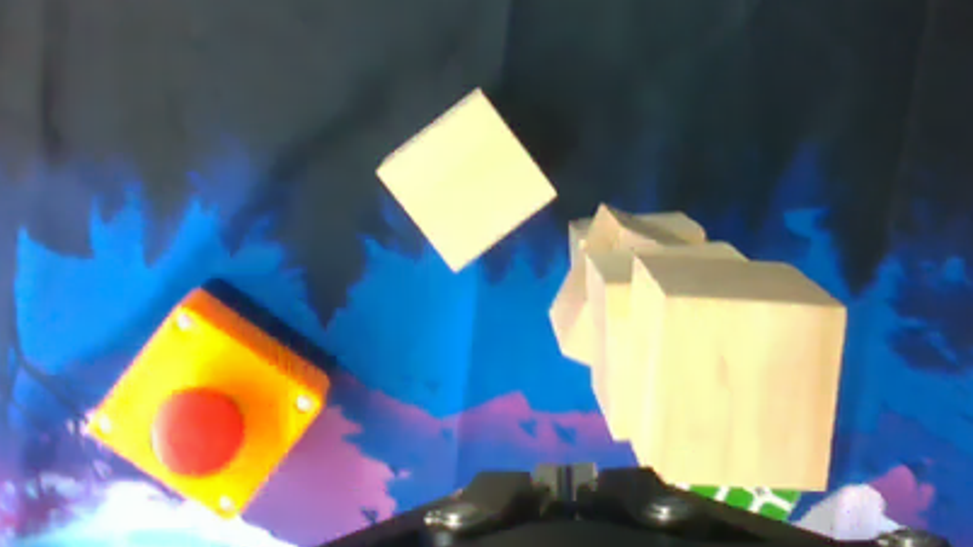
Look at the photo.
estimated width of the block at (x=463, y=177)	59 millimeters
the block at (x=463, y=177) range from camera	495 millimeters
